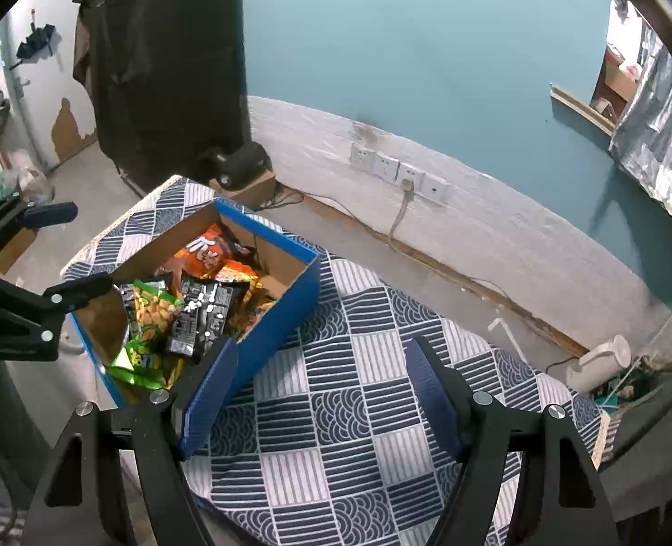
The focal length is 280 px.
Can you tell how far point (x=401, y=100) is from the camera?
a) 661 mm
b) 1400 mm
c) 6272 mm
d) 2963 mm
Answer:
a)
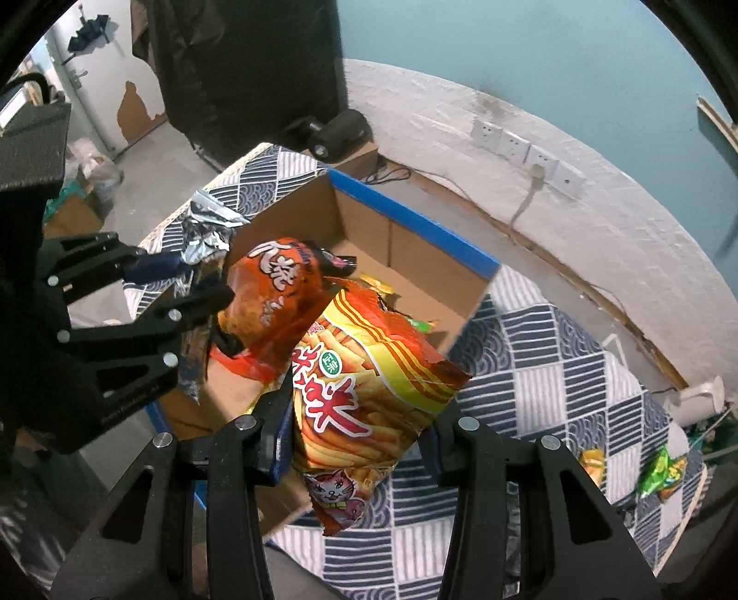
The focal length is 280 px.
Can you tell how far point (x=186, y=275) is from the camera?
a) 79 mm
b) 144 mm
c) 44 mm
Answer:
b)
